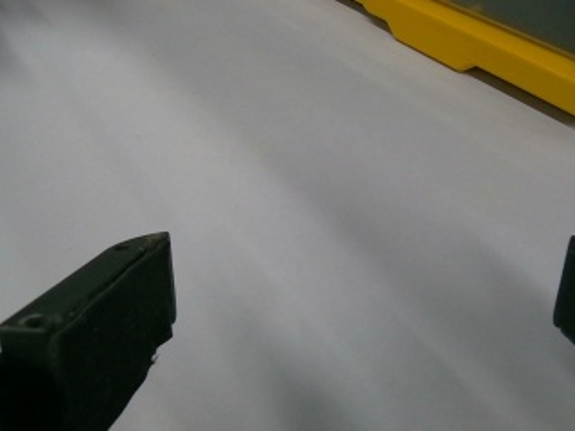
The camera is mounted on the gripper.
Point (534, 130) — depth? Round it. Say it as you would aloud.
seven inches
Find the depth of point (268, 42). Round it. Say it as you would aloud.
ten inches
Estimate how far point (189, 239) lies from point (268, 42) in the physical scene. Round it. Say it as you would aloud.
six inches
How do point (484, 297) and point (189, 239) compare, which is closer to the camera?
point (484, 297)
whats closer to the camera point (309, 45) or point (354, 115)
point (354, 115)
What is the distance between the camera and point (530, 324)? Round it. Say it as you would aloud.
five inches
